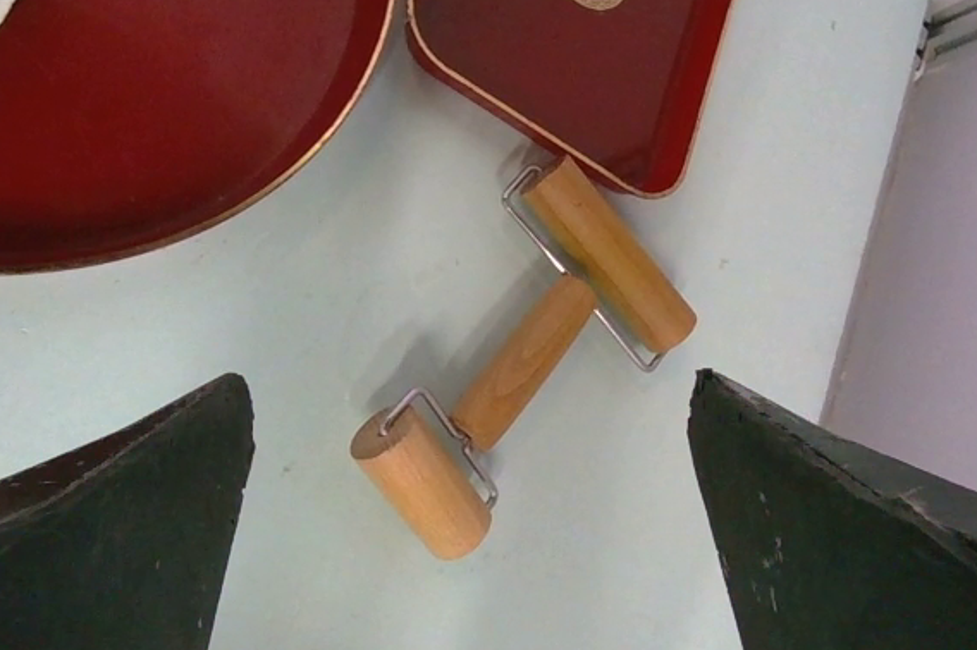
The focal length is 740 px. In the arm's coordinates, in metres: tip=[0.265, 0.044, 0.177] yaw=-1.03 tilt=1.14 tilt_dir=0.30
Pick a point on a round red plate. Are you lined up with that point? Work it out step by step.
Round red plate: pixel (159, 86)
Where the gripper would land if lowered vertically: (282, 418)
Error right in the picture ≈ -0.056 m
Error up in the picture ≈ 0.125 m
Picture right, in the arm's axes = (cos(yaw), sin(yaw)) = (cos(-1.03), sin(-1.03)) = (0.515, -0.857)
Picture up, in the arm's axes = (-sin(yaw), cos(yaw)) = (0.857, 0.515)
Move = error right * picture right + error up * picture up = -0.056 * (0.515, -0.857) + 0.125 * (0.857, 0.515) = (0.078, 0.112) m
Goal = tip + move = (0.265, 0.044) + (0.078, 0.112) = (0.343, 0.156) m
Length of the move = sqrt(0.078^2 + 0.112^2) = 0.136 m
Lined up (within 0.02 m)? 0.136 >= 0.02, so no
